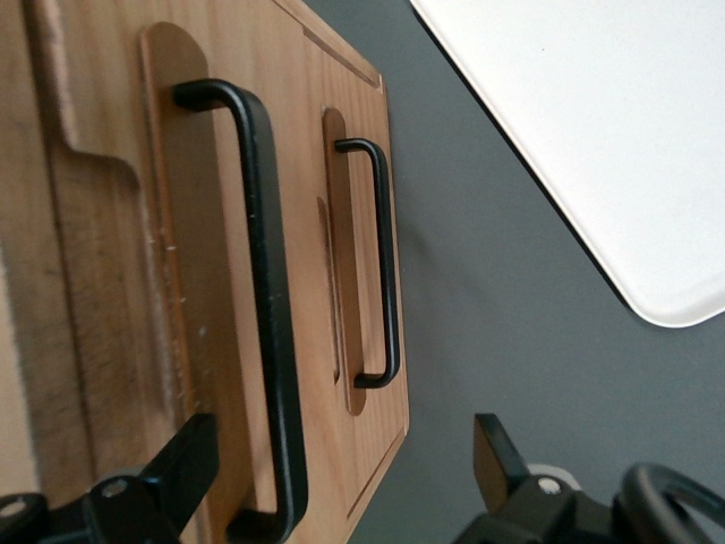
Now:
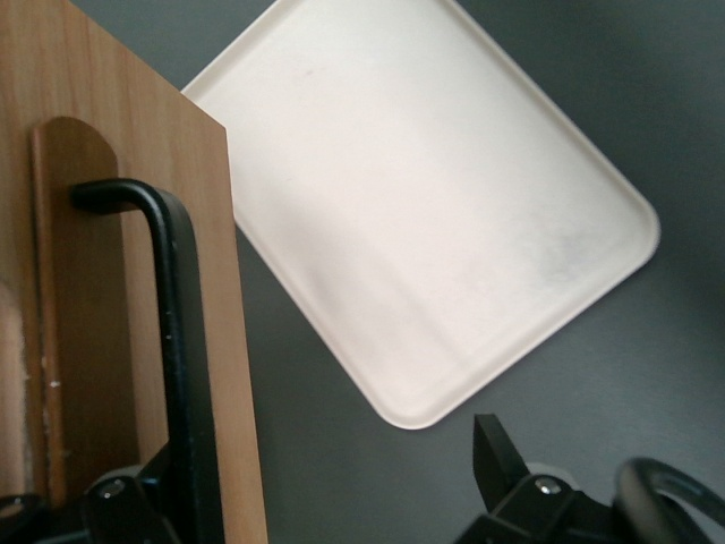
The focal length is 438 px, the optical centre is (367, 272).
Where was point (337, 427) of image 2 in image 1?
[573, 319]
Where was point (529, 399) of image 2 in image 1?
out of view
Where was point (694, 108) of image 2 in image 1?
out of view
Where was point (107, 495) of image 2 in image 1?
on the gripper
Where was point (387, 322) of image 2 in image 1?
[651, 214]
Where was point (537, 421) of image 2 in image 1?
out of view
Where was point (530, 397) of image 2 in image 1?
out of view
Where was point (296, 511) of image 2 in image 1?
[518, 394]
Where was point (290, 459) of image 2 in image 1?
[517, 346]
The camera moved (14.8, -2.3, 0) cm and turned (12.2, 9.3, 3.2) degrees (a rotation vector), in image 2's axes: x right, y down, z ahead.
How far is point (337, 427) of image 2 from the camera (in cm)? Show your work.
Same point in image 1: (573, 319)
Lens distortion: small
Without the rotation = (573, 319) rotated by (-12.2, -9.3, -3.2) degrees = (503, 401)
Parallax in x = 503 - 337 = 166 px
Pixels from centre = 503 - 367 = 136 px
Depth = (focal length · move right - pixels from centre · move ahead) / parallax = (438 · 14.8 - 136 · 0) / 166 = (6482.4 - 0) / 166 = 6482.4 / 166 = 39.1 cm
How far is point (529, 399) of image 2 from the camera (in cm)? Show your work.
Same point in image 1: out of view, so can't triangulate
Depth by eye ≈ 35.3 cm
